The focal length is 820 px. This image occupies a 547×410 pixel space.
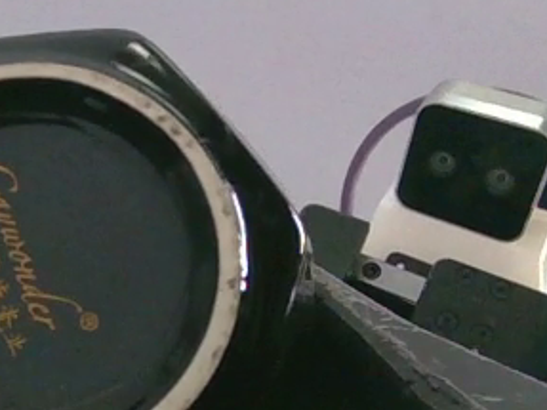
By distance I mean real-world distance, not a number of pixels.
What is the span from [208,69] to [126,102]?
2.407ft

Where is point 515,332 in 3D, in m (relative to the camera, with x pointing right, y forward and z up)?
(0.068, 0.265, -0.037)

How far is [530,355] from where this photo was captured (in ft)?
0.86

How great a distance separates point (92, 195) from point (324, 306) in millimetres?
44

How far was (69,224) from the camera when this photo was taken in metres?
0.09

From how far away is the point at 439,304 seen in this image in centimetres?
27.2

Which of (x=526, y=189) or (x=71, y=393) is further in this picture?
(x=526, y=189)

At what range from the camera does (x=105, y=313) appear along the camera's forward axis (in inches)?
3.66

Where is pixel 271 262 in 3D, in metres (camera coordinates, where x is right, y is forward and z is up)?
(-0.001, 0.097, -0.006)

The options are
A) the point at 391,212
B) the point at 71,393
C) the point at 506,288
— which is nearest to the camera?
the point at 71,393

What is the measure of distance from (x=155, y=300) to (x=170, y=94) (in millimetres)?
25

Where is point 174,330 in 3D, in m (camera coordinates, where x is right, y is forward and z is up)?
(-0.011, 0.093, -0.014)

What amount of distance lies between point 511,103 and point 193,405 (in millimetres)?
223

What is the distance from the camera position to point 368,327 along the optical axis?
11.6cm

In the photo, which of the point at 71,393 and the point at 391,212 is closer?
the point at 71,393

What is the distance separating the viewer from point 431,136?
0.949 feet

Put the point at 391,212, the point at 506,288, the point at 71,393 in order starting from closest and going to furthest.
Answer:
the point at 71,393
the point at 506,288
the point at 391,212

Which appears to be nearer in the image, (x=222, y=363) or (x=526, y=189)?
(x=222, y=363)

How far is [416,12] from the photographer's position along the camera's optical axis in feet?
2.58

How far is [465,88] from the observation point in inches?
11.72

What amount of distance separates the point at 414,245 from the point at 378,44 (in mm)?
531

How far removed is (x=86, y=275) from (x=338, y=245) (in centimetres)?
18.5

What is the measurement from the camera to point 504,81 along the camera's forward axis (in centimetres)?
79.4
